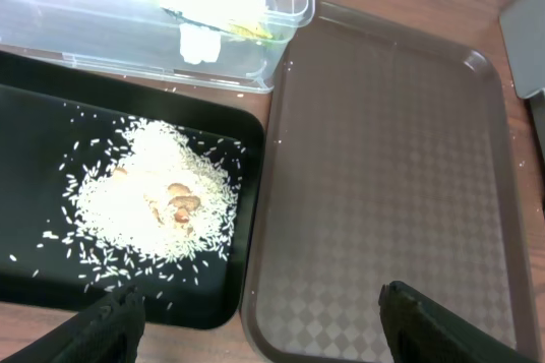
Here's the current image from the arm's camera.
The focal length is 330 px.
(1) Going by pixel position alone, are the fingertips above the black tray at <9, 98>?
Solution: no
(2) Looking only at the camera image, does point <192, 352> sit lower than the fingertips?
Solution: yes
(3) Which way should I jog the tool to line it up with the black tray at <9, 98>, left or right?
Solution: left
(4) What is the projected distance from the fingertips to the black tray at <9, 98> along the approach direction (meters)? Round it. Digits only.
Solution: 0.23
